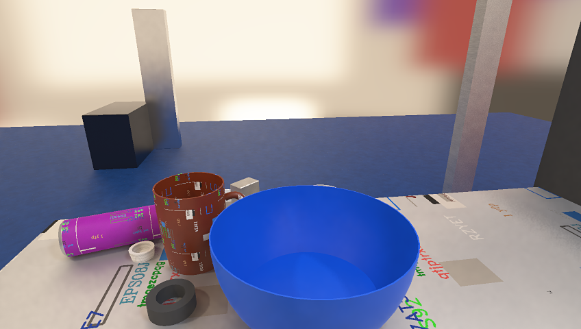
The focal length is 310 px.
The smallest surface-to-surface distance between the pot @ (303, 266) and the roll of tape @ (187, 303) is 1.6 in.
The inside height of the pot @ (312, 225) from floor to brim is 3.7 in.
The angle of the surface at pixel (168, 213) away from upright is 1°.
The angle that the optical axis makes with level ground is 20°.
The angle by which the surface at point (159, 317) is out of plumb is 0°.
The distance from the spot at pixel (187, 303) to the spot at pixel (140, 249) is 6.4 in.
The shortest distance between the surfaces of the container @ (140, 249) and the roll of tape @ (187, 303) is 3.2 in.
